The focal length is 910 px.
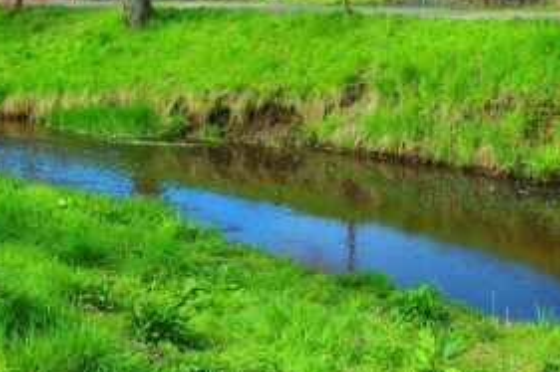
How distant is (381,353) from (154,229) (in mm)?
4565

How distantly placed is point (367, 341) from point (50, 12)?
77.6 ft

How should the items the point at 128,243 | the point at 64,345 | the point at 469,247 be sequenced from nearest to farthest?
1. the point at 64,345
2. the point at 128,243
3. the point at 469,247

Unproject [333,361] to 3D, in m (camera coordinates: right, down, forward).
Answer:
(0.39, 1.22, 6.52)

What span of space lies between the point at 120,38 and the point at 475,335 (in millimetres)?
18530

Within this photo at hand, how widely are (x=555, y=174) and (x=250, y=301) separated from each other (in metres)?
8.65

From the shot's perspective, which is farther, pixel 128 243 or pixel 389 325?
pixel 128 243

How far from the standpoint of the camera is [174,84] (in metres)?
20.8

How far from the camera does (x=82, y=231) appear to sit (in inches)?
383

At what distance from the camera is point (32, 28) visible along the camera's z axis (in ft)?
89.8

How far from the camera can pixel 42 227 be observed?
9562 mm

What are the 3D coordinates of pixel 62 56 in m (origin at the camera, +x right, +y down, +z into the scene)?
(-5.73, -3.46, 24.39)

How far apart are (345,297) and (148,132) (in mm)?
11469

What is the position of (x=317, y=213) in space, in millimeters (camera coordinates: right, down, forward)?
(589, 417, 14019)

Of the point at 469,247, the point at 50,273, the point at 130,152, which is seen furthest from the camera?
the point at 130,152

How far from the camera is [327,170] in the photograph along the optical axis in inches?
654

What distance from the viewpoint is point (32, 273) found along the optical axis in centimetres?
718

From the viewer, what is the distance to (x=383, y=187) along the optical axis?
50.4 feet

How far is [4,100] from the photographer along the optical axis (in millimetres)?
22636

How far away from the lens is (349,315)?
784cm

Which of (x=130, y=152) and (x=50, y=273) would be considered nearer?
(x=50, y=273)

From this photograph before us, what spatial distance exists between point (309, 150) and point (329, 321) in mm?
10884

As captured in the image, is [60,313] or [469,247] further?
[469,247]
